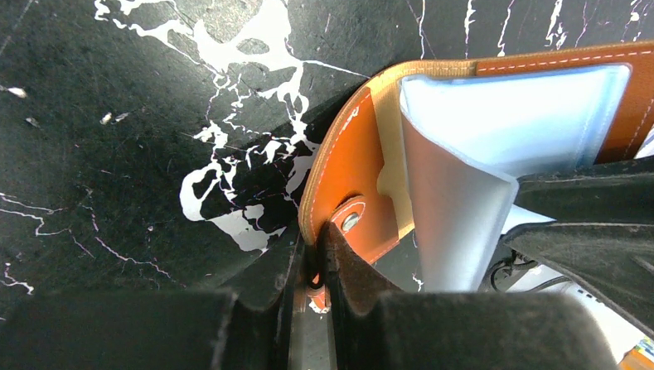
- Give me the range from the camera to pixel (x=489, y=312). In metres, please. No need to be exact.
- 0.03m
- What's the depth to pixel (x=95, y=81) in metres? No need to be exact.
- 0.08m
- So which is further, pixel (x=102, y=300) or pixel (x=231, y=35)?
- Pixel (x=231, y=35)
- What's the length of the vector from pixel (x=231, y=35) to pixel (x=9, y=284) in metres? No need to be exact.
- 0.09m
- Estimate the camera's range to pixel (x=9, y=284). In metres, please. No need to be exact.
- 0.10m
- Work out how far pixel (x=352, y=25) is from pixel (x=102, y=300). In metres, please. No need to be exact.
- 0.11m
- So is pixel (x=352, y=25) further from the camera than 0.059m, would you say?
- Yep
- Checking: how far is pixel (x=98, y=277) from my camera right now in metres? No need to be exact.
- 0.11m
